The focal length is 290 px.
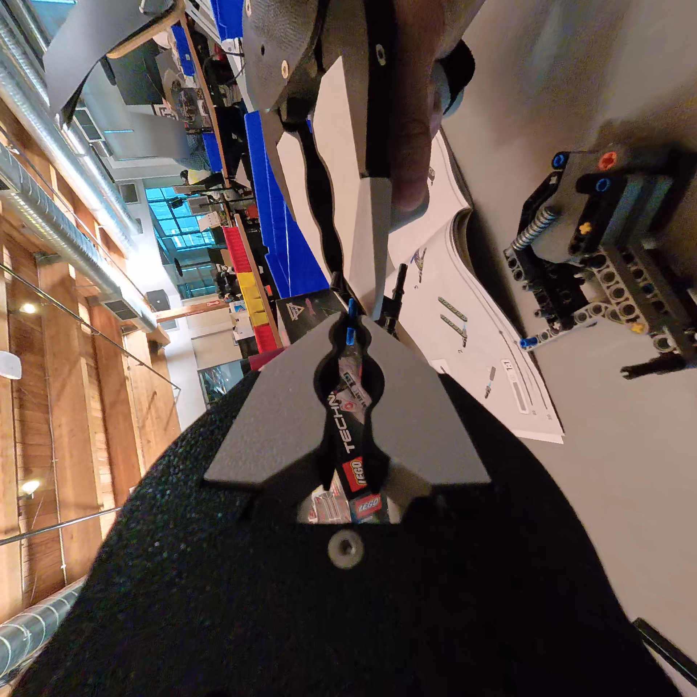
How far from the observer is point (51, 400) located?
3739 millimetres

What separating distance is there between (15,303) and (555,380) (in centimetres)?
544.7

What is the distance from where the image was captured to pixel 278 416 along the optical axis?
8.0cm

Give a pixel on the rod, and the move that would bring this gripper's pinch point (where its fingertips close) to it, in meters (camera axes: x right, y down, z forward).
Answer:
(395, 290), offset (0.027, -0.018, 0.014)

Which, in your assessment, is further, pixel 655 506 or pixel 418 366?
pixel 655 506

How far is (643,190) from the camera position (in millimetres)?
117

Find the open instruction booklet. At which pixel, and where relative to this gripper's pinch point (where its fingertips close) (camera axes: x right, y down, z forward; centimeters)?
(472,320), offset (10.3, -0.9, 9.2)

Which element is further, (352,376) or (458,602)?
(352,376)

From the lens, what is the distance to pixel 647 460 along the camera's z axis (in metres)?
0.164

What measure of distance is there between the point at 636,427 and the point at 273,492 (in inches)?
8.07

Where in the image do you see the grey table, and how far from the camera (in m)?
(622,433), 0.172 m

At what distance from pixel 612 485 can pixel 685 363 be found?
11.9cm

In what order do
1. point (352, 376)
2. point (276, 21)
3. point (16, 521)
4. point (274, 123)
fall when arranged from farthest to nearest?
point (16, 521)
point (352, 376)
point (274, 123)
point (276, 21)

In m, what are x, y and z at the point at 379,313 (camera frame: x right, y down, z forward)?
(0.017, -0.018, 0.156)

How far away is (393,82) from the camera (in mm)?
114

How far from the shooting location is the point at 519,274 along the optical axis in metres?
0.163

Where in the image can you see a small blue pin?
(351, 325)

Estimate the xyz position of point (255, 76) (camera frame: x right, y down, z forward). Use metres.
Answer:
(-0.047, -0.136, 0.146)

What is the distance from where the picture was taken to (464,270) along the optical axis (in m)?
0.217

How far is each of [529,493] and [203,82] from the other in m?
3.558

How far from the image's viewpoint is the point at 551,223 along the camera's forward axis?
0.477 ft
